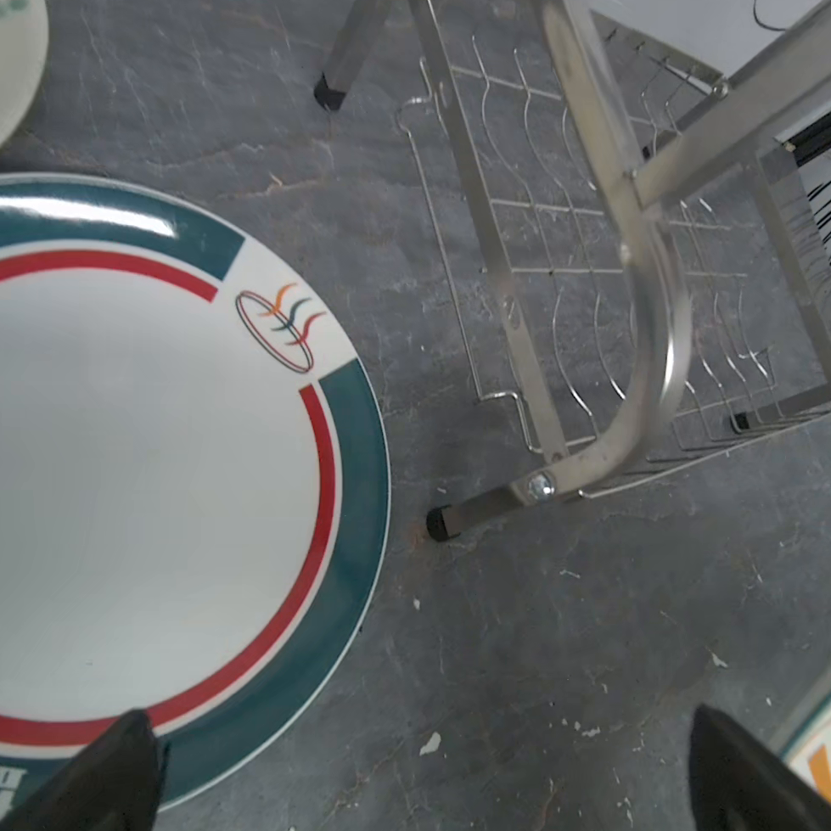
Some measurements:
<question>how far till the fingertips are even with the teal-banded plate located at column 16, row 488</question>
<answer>0.098 m</answer>
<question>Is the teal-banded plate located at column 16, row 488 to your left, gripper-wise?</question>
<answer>yes</answer>
